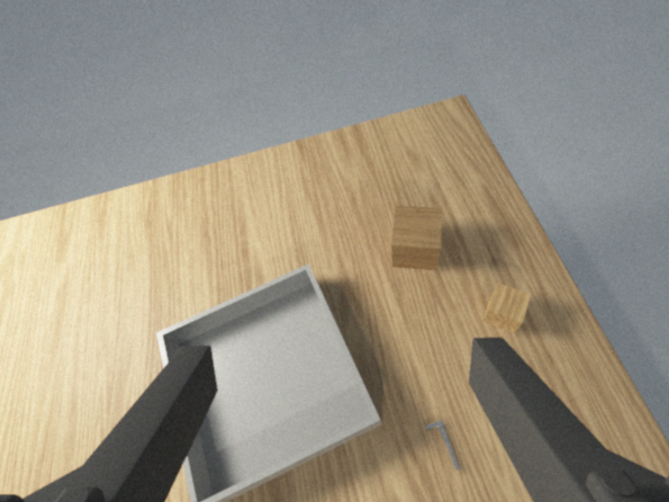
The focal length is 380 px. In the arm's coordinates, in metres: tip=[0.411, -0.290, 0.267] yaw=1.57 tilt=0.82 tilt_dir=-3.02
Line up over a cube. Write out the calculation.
Cube: pixel (506, 307)
Where the gripper would land if lowered straight down: (379, 430)
Offset right in the picture ≈ 0.118 m
Offset up in the picture ≈ 0.092 m
Picture right, in the arm's axes = (cos(yaw), sin(yaw)) = (cos(1.57), sin(1.57)) = (0.001, 1.000)
Picture up, in the arm's axes = (-sin(yaw), cos(yaw)) = (-1.000, 0.001)
Move = offset right × picture right + offset up × picture up = 0.118 × (0.001, 1.000) + 0.092 × (-1.000, 0.001) = (-0.092, 0.118) m
Target = tip + move = (0.411, -0.290) + (-0.092, 0.118) = (0.319, -0.172) m
Distance to move = √((-0.092)² + 0.118²) = 0.150 m
Lined up already (within 0.02 m)? 0.150 ≥ 0.02, so no
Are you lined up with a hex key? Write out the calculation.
Hex key: pixel (445, 440)
Where the gripper would land if lowered straight down: (379, 430)
Offset right in the picture ≈ 0.053 m
Offset up in the picture ≈ -0.010 m
Picture right, in the arm's axes = (cos(yaw), sin(yaw)) = (cos(1.57), sin(1.57)) = (0.001, 1.000)
Picture up, in the arm's axes = (-sin(yaw), cos(yaw)) = (-1.000, 0.001)
Move = offset right × picture right + offset up × picture up = 0.053 × (0.001, 1.000) + (-0.010) × (-1.000, 0.001) = (0.010, 0.053) m
Target = tip + move = (0.411, -0.290) + (0.010, 0.053) = (0.421, -0.237) m
Distance to move = √(0.010² + 0.053²) = 0.054 m
Lined up (within 0.02 m)? 0.054 ≥ 0.02, so no
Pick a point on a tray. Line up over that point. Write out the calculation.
Tray: pixel (270, 387)
Where the gripper would land if lowered straight down: (379, 430)
Offset right in the picture ≈ -0.099 m
Offset up in the picture ≈ 0.040 m
Picture right, in the arm's axes = (cos(yaw), sin(yaw)) = (cos(1.57), sin(1.57)) = (0.001, 1.000)
Picture up, in the arm's axes = (-sin(yaw), cos(yaw)) = (-1.000, 0.001)
Move = offset right × picture right + offset up × picture up = -0.099 × (0.001, 1.000) + 0.040 × (-1.000, 0.001) = (-0.040, -0.099) m
Target = tip + move = (0.411, -0.290) + (-0.040, -0.099) = (0.371, -0.389) m
Distance to move = √((-0.040)² + (-0.099)²) = 0.107 m
Lined up already (within 0.02 m)? 0.107 ≥ 0.02, so no
